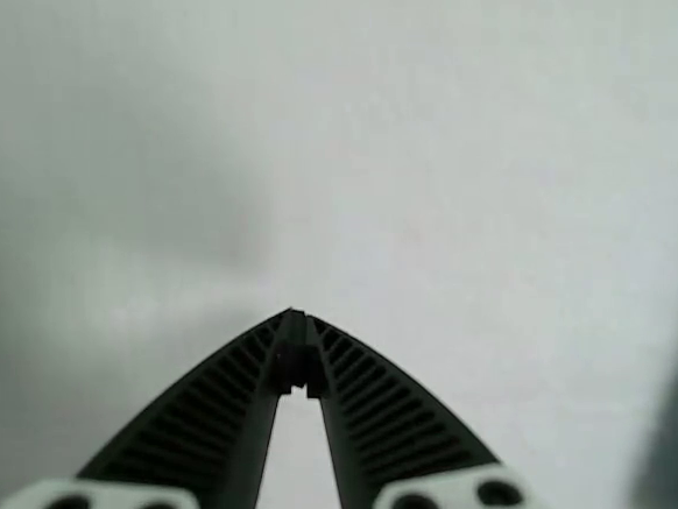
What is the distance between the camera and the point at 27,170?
0.133 meters

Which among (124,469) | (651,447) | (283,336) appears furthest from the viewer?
(651,447)

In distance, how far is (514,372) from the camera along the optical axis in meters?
0.155

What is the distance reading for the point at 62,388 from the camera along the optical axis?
6.12 inches

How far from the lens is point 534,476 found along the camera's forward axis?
168 millimetres

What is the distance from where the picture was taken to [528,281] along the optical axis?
5.71 inches

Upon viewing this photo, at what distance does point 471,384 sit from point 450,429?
0.230ft

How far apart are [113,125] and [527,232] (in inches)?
4.30

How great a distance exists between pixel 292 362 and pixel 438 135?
0.066 m

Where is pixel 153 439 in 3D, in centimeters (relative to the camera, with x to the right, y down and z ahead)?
(-3.1, 3.0, 8.7)

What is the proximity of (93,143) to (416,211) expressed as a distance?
0.084 m

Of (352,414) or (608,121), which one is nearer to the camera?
(352,414)

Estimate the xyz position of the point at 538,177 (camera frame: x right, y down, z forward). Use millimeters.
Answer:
(51, -20, 135)

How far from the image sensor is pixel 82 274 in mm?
143

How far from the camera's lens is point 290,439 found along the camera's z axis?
163 mm

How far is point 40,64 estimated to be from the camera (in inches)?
4.91

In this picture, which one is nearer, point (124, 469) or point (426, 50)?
point (124, 469)

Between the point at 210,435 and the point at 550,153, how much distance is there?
0.104m

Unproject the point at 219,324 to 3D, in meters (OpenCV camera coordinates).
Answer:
(-0.034, 0.020, 0.149)

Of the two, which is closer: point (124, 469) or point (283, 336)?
point (124, 469)

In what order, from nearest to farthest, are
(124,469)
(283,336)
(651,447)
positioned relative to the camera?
(124,469) < (283,336) < (651,447)

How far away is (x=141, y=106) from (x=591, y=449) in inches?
6.40

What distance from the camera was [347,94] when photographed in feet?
0.420
